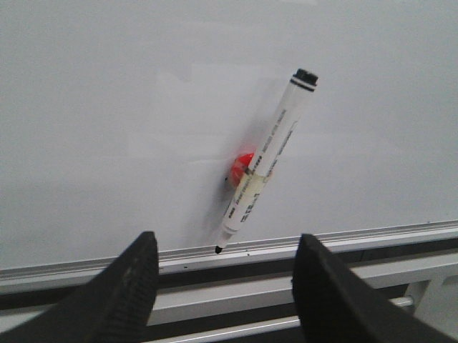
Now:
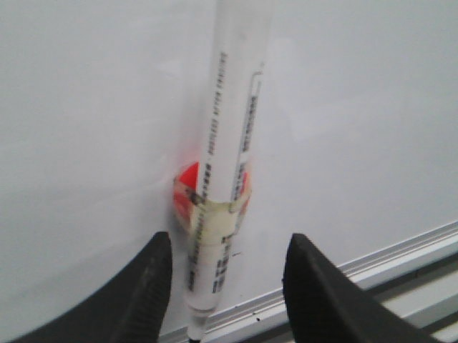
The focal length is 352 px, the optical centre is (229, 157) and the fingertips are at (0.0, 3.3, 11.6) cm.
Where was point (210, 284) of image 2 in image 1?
[241, 216]
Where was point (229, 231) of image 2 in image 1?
[259, 192]
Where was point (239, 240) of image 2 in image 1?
[259, 199]
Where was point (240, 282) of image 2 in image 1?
[246, 228]
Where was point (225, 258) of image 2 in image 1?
[252, 205]
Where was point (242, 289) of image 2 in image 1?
[246, 232]
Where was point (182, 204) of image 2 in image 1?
[237, 172]
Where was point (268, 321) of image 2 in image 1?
[253, 257]
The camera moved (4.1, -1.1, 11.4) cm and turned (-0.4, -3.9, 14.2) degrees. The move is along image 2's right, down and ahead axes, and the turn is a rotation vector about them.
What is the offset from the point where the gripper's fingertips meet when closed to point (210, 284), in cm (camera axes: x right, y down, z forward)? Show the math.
In image 1: (241, 216)
Lens distortion: small
Without the rotation = (241, 216) rotated by (0.4, 3.9, -14.2) degrees = (279, 206)
Parallax in y = 206 - 284 = -78 px
Pixels from centre = 206 - 157 = 49 px
Depth = (focal length * move down - pixels from centre * move ahead) / parallax = (352 * (-1.1) - 49 * 11.4) / (-78) = (-387.2 - 558.6) / (-78) = -945.8 / (-78) = 12.1 cm
Right of the camera = (x - centre x) * depth / focal length = (210 - 229) * 12.1 / 352 = -0.7 cm
Down from the camera = (y - centre y) * depth / focal length = (284 - 157) * 12.1 / 352 = 4.4 cm
Offset = (right, down, depth) - fingertips = (-0.7, 4.4, 12.1) - (0.0, 3.3, 11.6) = (-0.7, 1.1, 0.5) cm
Would closing now pinch that exact spot? maybe
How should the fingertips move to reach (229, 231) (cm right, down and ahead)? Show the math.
In image 1: (259, 192)
Lens distortion: small
Without the rotation = (259, 192) rotated by (0.4, 3.9, -14.2) degrees = (291, 178)
Parallax in x = 291 - 229 = 62 px
Pixels from centre = 291 - 229 = 62 px
Depth = (focal length * move right - pixels from centre * move ahead) / parallax = (352 * 4.1 - 62 * 11.4) / 62 = (1443.2 - 706.8) / 62 = 736.4 / 62 = 11.9 cm
Right of the camera = (x - centre x) * depth / focal length = (229 - 229) * 11.9 / 352 = 0.0 cm
Down from the camera = (y - centre y) * depth / focal length = (231 - 157) * 11.9 / 352 = 2.5 cm
Offset = (right, down, depth) - fingertips = (0.0, 2.5, 11.9) - (0.0, 3.3, 11.6) = (0.0, -0.8, 0.3) cm
Would closing now pinch that exact spot? yes
